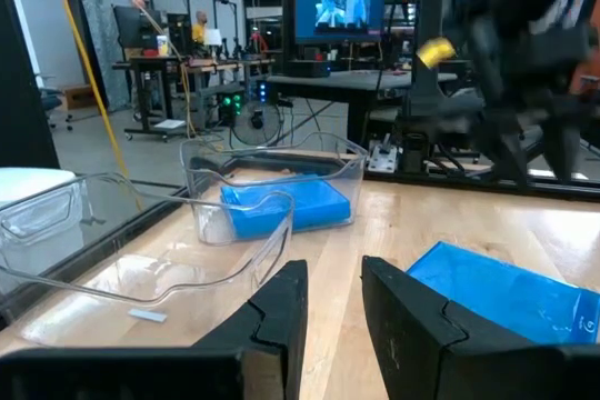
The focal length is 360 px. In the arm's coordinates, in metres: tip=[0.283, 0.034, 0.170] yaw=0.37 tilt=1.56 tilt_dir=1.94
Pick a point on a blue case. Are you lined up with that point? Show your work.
Blue case: pixel (546, 309)
Going straight down, the gripper lands: below the image
Offset right in the image: about 0.236 m
Offset up in the image: about 0.194 m
Image right, in the arm's axes = (cos(yaw), sin(yaw)) = (cos(0.37), sin(0.37)) = (0.932, 0.362)
Image up, in the arm's axes = (-sin(yaw), cos(yaw)) = (-0.362, 0.932)
Move = offset right * image right + offset up * image up = 0.236 * (0.932, 0.362) + 0.194 * (-0.362, 0.932) = (0.150, 0.266) m
Goal = tip + move = (0.283, 0.034) + (0.150, 0.266) = (0.433, 0.300) m
Distance to move = sqrt(0.150^2 + 0.266^2) = 0.305 m
Lined up (within 0.02 m)? 0.305 >= 0.02, so no
